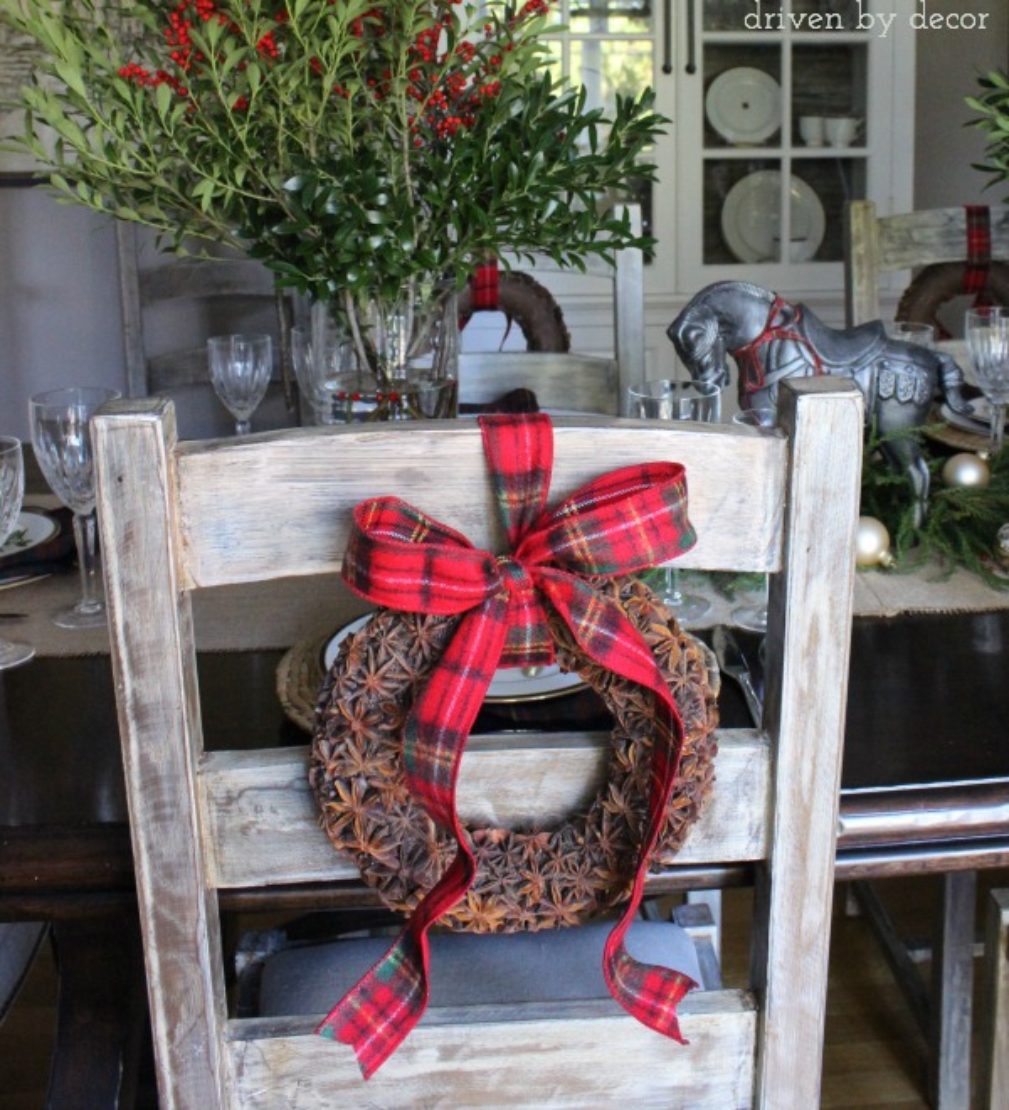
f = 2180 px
Estimate the real-world distance between the white dish located at (501, 678) and point (646, 776). Give it in metres. Roughly is fine.
They're about 0.4 m apart.
In this photo, does the star anise wreath located at (505, 855) lie less than 2.3 m from the point the shot was taken from?
Yes.
Which object, the silver horse figurine or the gray seat cushion, has more distance to the camera?
That's the silver horse figurine.
Where along the depth axis is the plaid ribbon located at (513, 636), counting from the camera in metres? Roughly is fine.
Maybe 1.4 m.
Is the white dish located at (501, 678) at less than 3 m from the camera?
Yes.
